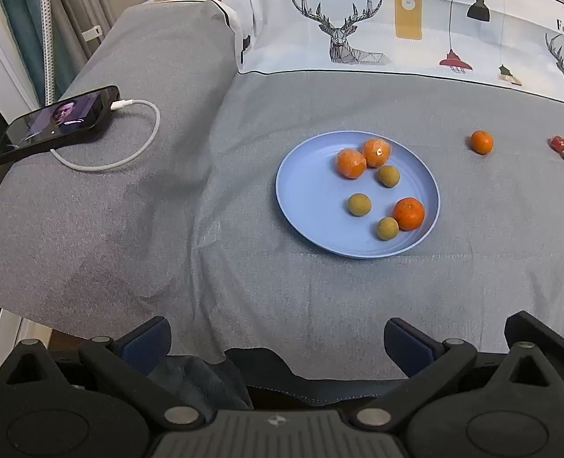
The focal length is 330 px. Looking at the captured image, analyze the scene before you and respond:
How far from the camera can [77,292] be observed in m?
0.206

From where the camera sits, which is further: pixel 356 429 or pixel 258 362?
pixel 258 362

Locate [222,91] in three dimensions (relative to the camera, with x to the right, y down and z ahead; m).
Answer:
(-0.090, -0.208, 0.460)

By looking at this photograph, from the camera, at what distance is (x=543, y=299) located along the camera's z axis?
29.4 cm

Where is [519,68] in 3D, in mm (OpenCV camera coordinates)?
(556, -383, 549)

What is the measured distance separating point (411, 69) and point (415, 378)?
65.5 cm

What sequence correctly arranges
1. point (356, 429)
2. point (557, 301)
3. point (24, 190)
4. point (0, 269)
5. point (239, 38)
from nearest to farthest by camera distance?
point (356, 429) → point (0, 269) → point (24, 190) → point (557, 301) → point (239, 38)

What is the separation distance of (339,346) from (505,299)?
201 millimetres

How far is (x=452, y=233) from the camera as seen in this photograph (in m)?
0.357

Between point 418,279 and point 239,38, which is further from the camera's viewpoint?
point 239,38

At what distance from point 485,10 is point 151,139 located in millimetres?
733

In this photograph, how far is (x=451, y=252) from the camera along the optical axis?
34.3 centimetres

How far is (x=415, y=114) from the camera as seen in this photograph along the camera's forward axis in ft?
1.591

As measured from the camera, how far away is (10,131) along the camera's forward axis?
266 millimetres

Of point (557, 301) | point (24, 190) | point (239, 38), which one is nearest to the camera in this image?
point (24, 190)

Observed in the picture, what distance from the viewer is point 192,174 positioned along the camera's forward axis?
0.371 meters

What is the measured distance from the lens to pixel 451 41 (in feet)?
1.863

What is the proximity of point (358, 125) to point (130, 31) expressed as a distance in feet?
1.254

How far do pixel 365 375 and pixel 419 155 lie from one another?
310 millimetres

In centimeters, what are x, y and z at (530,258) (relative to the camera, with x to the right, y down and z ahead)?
(31.5, 3.4, 32.6)

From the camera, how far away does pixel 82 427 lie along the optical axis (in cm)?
4.7

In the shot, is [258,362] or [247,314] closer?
[258,362]

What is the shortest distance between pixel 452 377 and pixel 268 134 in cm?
44.4
